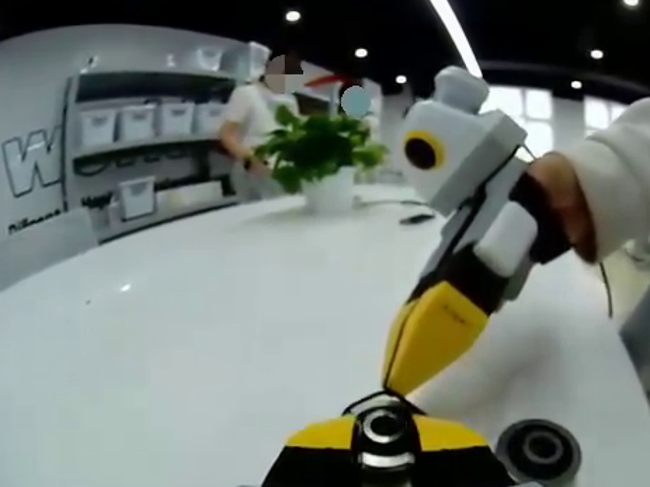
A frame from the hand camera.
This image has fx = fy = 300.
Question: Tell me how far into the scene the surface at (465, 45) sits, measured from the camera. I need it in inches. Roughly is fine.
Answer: Approximately 111 inches.

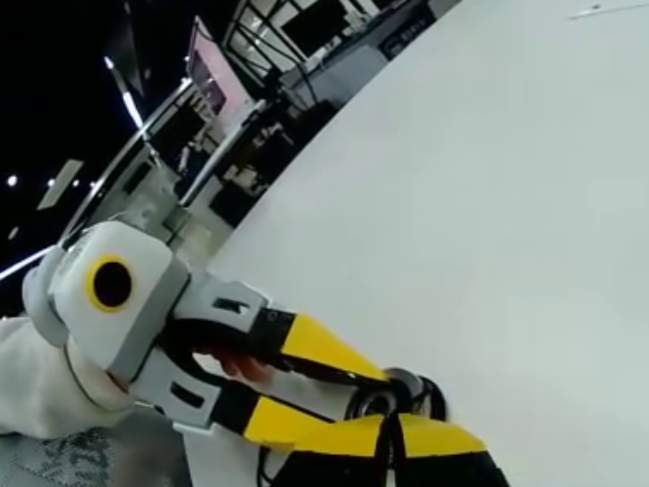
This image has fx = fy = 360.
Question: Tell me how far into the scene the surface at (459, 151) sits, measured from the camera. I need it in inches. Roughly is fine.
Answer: Approximately 10 inches.

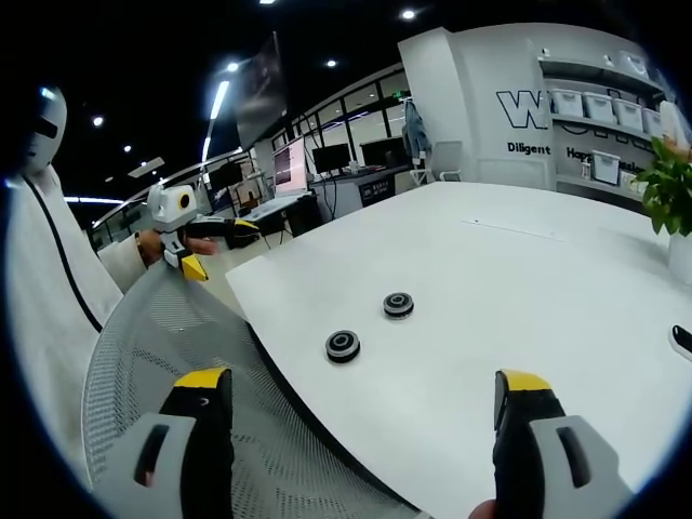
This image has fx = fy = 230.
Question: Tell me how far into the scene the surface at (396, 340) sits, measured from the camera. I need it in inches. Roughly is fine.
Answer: Approximately 11 inches.

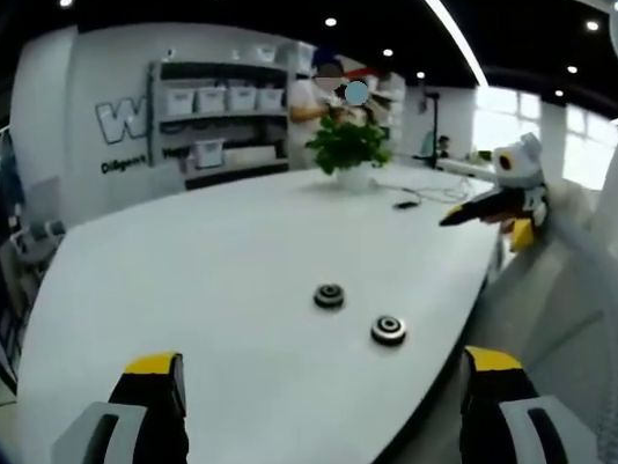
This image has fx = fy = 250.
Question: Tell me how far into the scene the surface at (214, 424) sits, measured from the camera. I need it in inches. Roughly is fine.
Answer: Approximately 7 inches.

